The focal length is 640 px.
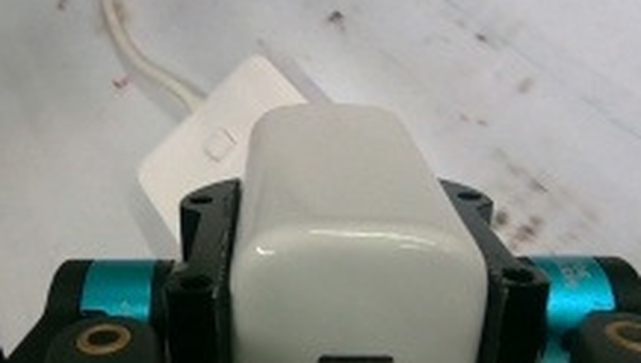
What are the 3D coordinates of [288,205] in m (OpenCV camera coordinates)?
(-0.004, 0.003, 0.079)

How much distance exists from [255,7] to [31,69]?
16.8cm

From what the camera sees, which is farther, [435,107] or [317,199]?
[435,107]

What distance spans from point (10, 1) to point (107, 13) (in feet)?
0.348

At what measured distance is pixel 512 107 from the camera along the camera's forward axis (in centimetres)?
28.0

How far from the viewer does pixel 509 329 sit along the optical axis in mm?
80

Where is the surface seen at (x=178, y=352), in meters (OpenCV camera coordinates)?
(-0.017, 0.021, 0.076)

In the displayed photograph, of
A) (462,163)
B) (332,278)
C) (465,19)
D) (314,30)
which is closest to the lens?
(332,278)

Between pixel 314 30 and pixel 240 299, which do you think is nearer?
pixel 240 299

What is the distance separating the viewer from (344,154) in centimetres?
9.5

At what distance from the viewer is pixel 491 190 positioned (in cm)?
27.0

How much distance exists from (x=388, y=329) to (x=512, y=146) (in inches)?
8.33

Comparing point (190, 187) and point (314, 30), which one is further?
point (314, 30)

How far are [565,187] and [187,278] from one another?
21.4 cm

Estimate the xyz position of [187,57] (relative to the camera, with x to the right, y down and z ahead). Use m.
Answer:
(-0.076, -0.071, 0.362)

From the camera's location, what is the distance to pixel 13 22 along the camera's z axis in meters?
0.437

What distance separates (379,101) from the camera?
11.98 inches

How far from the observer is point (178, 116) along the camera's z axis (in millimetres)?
349

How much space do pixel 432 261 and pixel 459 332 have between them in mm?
10

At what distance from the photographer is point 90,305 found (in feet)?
0.267

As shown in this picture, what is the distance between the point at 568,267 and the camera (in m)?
0.090

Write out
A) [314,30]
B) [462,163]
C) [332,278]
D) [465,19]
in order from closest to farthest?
[332,278] → [462,163] → [465,19] → [314,30]
